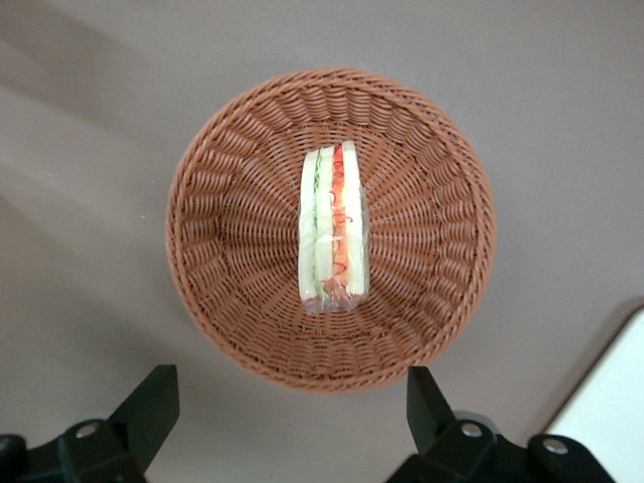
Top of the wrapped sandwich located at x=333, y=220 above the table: 13 centimetres
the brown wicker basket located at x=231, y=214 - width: 29 centimetres
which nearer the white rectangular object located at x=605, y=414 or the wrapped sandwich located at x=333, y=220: the wrapped sandwich
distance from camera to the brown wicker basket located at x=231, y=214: 39 centimetres
